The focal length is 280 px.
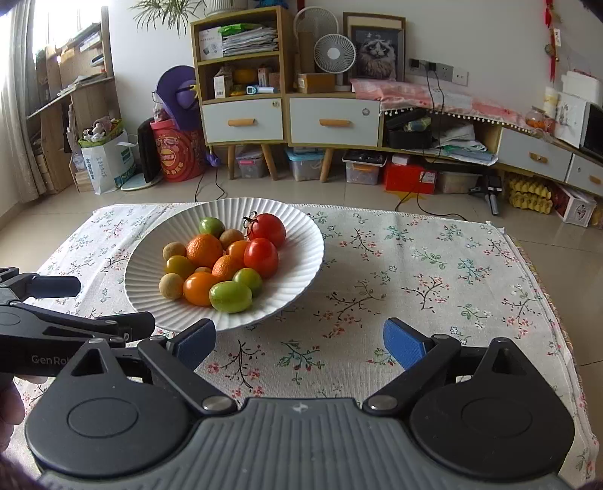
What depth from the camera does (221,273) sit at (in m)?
0.252

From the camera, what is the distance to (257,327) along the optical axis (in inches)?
9.72

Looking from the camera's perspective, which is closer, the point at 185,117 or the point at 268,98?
the point at 268,98

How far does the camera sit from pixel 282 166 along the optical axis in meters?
1.275

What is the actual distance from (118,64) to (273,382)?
6.214ft

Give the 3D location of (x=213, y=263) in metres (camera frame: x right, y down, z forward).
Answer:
(-0.088, 0.007, 0.280)

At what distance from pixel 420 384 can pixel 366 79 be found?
4.111 feet

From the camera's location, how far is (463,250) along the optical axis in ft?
1.050

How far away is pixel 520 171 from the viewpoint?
0.925 meters

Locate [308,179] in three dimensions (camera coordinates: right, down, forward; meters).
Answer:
(0.041, -0.348, 1.247)

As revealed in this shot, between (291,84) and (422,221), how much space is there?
3.034ft

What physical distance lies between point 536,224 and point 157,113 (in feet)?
6.336

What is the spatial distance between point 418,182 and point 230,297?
43.58 inches

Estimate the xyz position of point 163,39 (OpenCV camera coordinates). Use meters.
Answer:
(-0.718, -1.146, 1.021)

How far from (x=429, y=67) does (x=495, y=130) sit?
41.4 cm

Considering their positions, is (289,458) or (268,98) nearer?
(289,458)

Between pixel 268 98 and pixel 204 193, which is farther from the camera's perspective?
pixel 204 193

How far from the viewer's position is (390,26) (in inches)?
34.76

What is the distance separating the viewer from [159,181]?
4.423 ft

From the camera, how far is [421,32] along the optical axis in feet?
2.888

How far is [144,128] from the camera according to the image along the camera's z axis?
1134mm

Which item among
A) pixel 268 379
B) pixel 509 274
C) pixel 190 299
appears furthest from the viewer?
pixel 509 274

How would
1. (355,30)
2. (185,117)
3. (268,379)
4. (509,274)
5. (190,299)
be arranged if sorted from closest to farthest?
(268,379) < (190,299) < (509,274) < (355,30) < (185,117)
